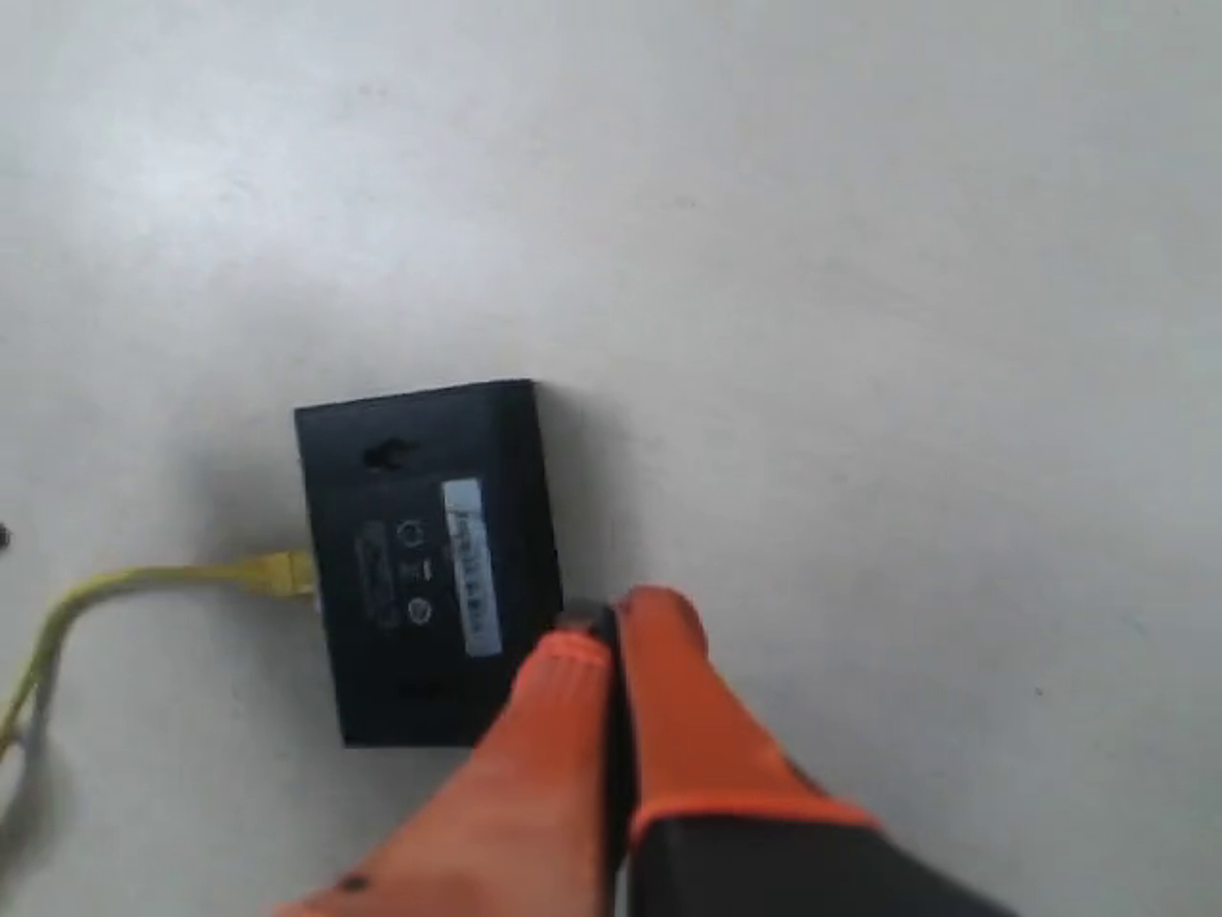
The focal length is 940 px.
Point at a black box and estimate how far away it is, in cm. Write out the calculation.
Pixel: (426, 482)
Opposite edges: (413, 395), (462, 743)
Size in pixels = √((462 - 413)² + (743 - 395)²) = 351 px
Real size ≈ 8.2 cm
Depth = focal length · real size / size in pixels = 940 · 8.2 / 351 = 22.0 cm
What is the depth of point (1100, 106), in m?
0.189
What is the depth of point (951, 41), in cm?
19.7
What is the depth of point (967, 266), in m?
0.201
